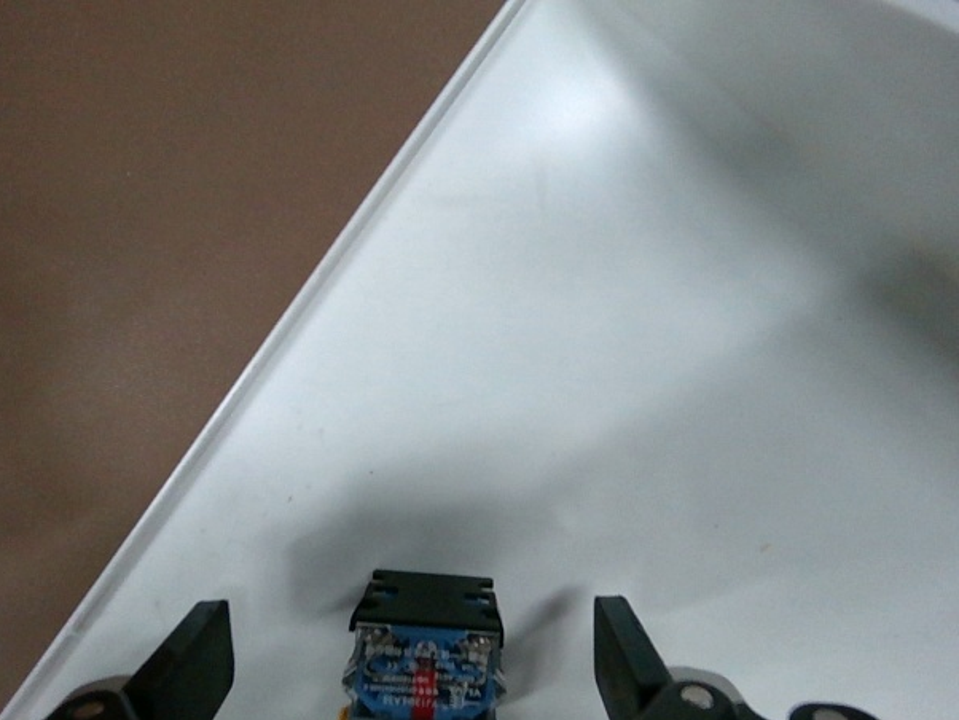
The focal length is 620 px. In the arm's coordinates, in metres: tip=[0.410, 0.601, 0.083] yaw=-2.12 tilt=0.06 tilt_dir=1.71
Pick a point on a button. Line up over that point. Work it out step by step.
Button: at (426, 671)
Spot straight below the gripper: (412, 609)
Gap right in the picture ≈ 0.005 m
Gap up in the picture ≈ -0.010 m
Picture right, in the arm's axes = (cos(yaw), sin(yaw)) = (cos(-2.12), sin(-2.12)) = (-0.522, -0.853)
Picture up, in the arm's axes = (-sin(yaw), cos(yaw)) = (0.853, -0.522)
Move = gap right · picture right + gap up · picture up = 0.005 · (-0.522, -0.853) + (-0.010) · (0.853, -0.522) = (-0.011, 0.001) m
New position = tip + move = (0.410, 0.601) + (-0.011, 0.001) = (0.399, 0.602) m
Length of the move = √((-0.011)² + 0.001²) = 0.011 m
Already lined up (within 0.02 m)? 0.011 < 0.02, so yes
